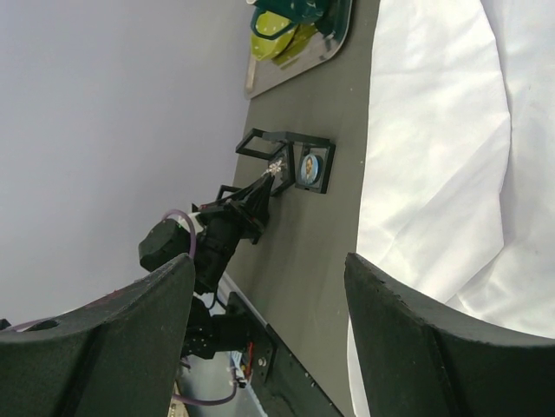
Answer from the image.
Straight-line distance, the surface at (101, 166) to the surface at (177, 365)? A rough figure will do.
Roughly 69 cm.
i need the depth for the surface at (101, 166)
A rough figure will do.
Looks like 71 cm.
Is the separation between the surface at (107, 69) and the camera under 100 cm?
yes
